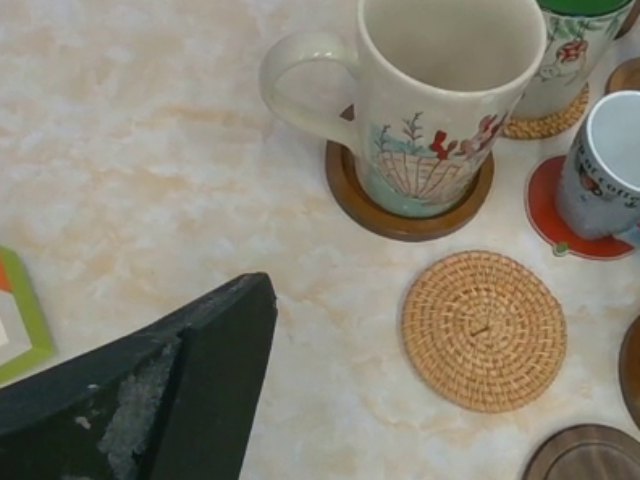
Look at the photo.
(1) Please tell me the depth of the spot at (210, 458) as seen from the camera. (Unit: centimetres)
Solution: 12.2
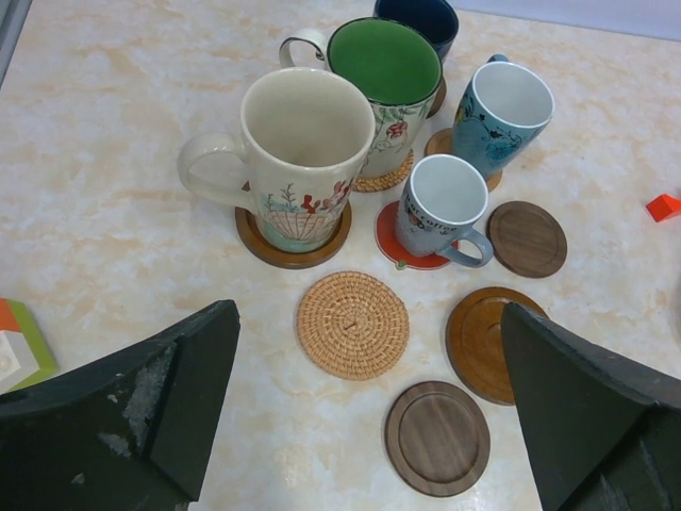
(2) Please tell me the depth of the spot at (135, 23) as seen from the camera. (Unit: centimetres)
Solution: 52.6
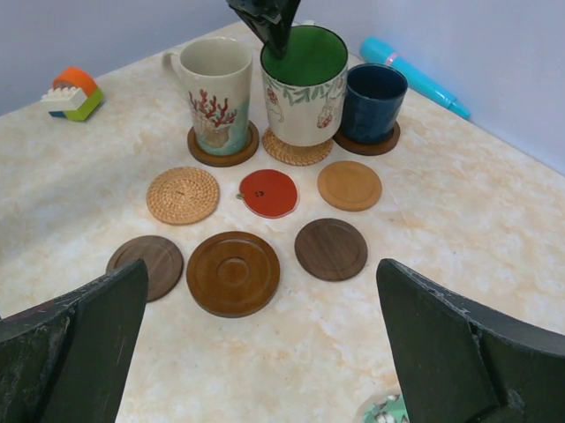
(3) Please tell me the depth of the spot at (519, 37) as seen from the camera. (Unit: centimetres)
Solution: 55.2
